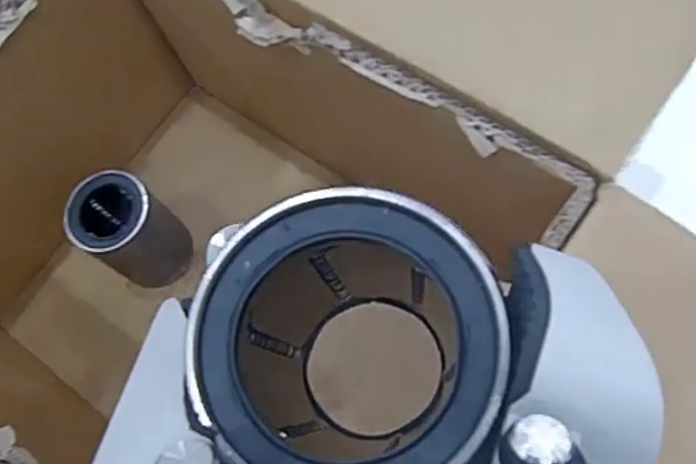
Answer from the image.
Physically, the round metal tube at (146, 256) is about 7.9 cm in length.
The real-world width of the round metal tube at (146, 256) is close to 4.6 cm.
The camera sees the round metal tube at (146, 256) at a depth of 37.7 cm.
